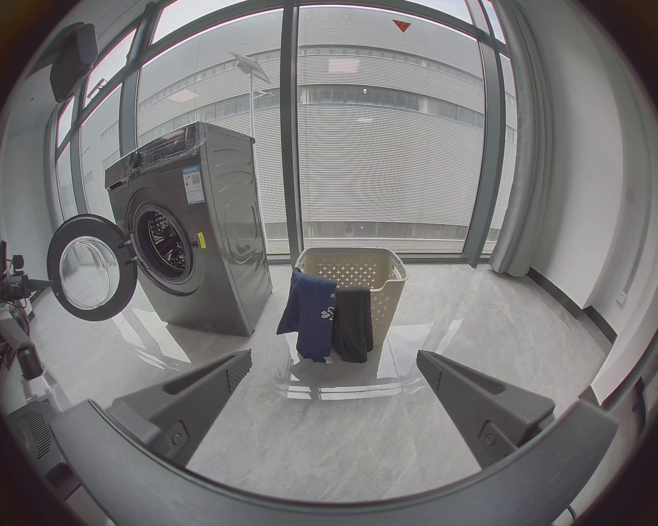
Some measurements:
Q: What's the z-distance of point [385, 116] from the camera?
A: approximately 36.8 inches
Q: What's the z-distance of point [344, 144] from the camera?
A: approximately 40.7 inches
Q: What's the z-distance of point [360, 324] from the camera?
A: approximately 21.8 inches
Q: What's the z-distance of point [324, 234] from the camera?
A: approximately 52.8 inches
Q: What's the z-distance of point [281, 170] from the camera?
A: approximately 42.5 inches
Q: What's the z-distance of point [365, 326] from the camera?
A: approximately 22.5 inches
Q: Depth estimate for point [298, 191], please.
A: approximately 45.2 inches
